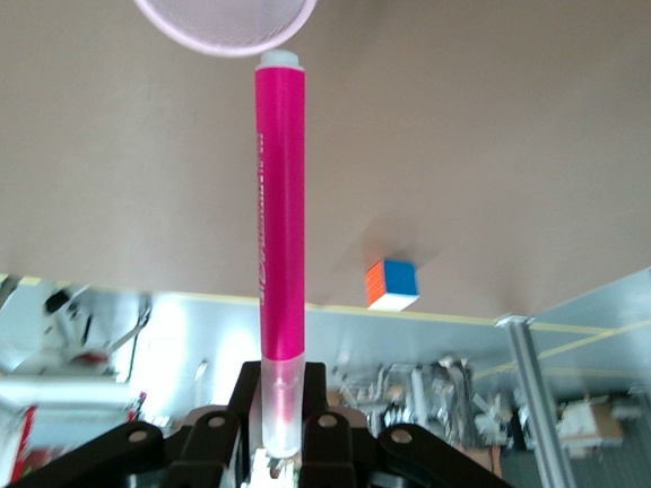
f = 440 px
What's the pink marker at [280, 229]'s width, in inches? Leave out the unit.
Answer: 0.5
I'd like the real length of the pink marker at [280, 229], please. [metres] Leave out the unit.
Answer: 0.126
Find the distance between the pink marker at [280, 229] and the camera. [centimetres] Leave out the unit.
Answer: 12.5
